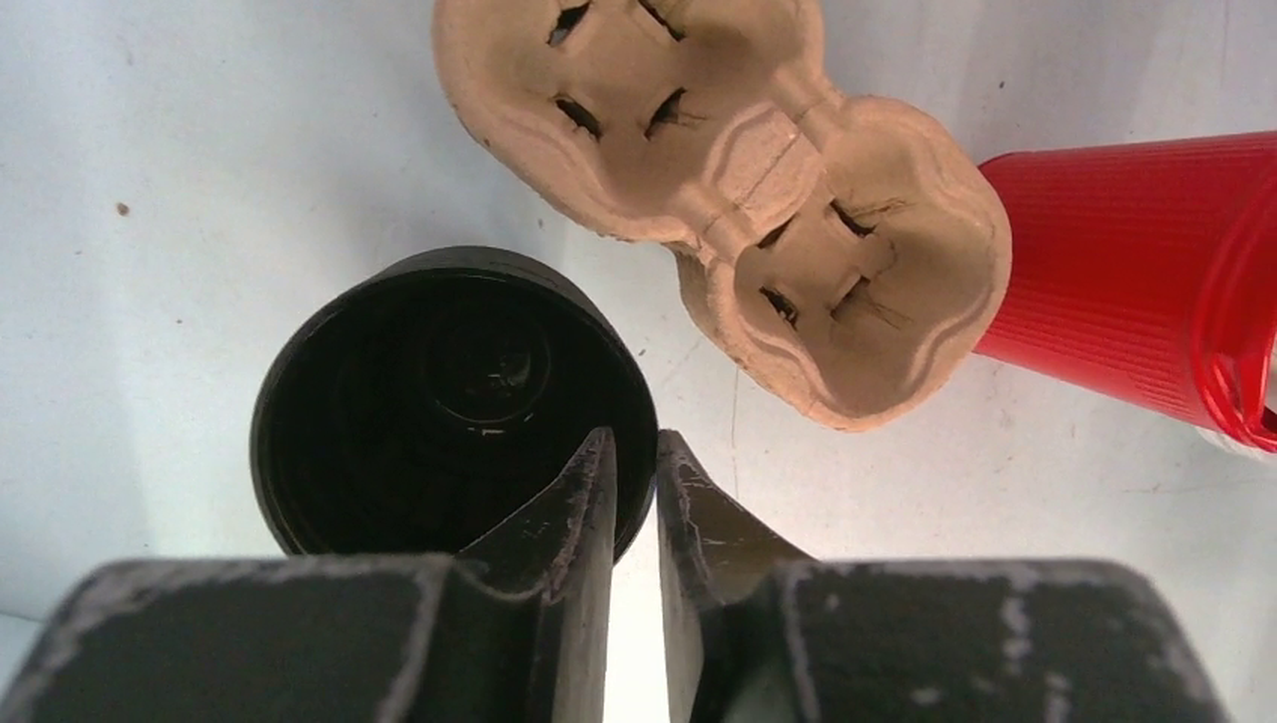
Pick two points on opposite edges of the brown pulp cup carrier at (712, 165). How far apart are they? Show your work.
Actual span ≈ 8.5 cm
Opposite edges: (649, 240), (823, 38)
Span in pixels = √((823 - 649)² + (240 - 38)²) = 267 px
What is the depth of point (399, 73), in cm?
24.6
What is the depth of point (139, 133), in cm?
23.0
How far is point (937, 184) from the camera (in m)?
0.227
